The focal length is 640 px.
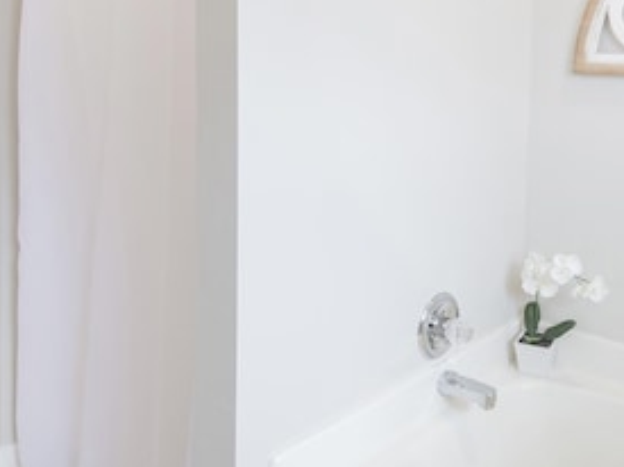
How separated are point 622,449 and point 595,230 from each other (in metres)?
0.60

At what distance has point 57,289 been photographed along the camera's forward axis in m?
2.26

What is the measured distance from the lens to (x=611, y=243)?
167 centimetres

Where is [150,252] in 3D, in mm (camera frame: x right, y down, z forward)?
(-402, 45, 1869)

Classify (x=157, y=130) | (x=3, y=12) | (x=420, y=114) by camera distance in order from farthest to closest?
(x=3, y=12) → (x=157, y=130) → (x=420, y=114)

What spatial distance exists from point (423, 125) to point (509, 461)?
91 centimetres

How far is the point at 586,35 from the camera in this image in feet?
5.29

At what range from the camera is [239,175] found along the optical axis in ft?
3.76

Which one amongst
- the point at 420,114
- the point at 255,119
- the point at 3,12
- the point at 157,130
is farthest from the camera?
the point at 3,12

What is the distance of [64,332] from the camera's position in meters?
2.27

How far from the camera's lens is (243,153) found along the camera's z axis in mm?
1144

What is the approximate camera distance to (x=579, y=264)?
1.70 metres

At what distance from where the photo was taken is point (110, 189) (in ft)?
6.40

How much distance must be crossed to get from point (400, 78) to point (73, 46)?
3.61 ft

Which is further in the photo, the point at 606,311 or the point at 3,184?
the point at 3,184

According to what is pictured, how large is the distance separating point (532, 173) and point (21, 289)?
166cm

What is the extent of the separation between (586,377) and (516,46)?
38.3 inches

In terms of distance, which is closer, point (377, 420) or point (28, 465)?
point (377, 420)

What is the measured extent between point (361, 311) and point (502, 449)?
0.60m

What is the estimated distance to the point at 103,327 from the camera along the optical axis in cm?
205

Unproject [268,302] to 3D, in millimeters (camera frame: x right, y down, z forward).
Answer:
(-66, 123, 1231)

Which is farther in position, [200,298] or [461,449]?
[461,449]

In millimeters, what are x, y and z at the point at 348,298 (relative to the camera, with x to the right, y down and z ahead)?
(86, 134, 1377)
